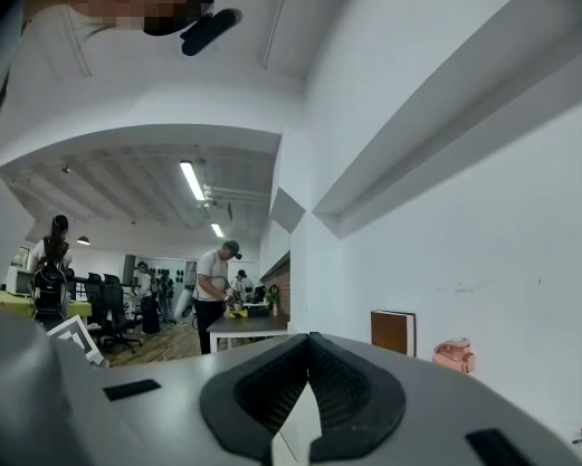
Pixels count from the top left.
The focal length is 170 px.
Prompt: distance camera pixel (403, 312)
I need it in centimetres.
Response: Pixel (403, 312) sits about 42.0 centimetres away.

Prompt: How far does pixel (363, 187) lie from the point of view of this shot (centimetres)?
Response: The depth is 66.4 centimetres.

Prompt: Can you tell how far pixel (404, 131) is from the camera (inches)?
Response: The camera is 15.1 inches from pixel (404, 131).

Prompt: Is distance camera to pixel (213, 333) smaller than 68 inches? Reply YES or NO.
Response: YES.

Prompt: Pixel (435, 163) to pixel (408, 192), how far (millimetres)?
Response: Somewhere around 124 millimetres.

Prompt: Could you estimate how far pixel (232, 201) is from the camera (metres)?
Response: Looks like 3.432 metres.

